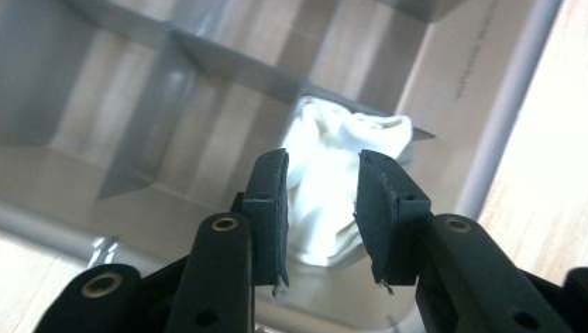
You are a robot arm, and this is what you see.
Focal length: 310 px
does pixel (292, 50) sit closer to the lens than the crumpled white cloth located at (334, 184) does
no
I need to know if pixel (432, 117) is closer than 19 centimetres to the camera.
yes
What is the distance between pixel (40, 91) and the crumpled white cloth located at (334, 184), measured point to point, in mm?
Estimated: 149 millimetres.
